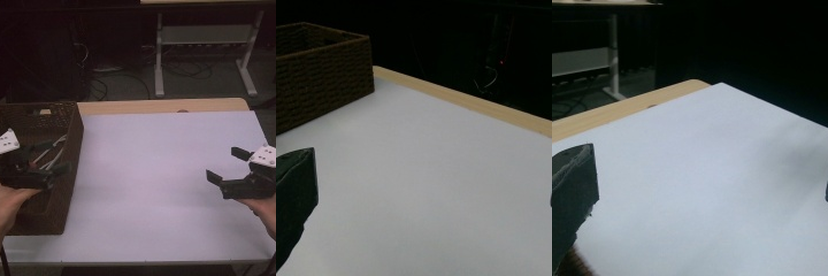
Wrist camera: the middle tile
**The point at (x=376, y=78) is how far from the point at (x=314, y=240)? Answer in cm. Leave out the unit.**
44.7

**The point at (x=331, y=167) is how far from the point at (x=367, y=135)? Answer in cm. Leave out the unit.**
9.1

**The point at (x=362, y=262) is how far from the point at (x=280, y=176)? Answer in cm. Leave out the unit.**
21.0

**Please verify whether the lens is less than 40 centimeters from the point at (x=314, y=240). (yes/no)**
Yes

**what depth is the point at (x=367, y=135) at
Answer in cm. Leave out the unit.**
42.9

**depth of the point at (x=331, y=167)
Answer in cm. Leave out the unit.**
36.3

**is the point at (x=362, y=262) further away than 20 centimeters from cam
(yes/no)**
Yes

